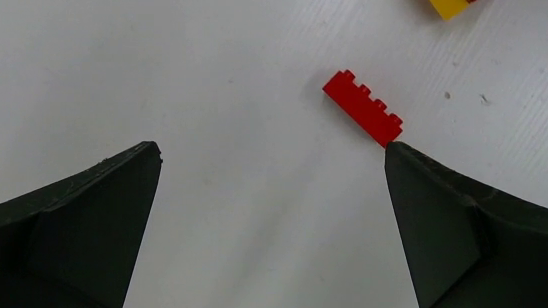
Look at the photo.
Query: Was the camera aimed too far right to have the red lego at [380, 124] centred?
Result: no
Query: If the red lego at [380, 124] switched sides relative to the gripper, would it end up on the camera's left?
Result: yes
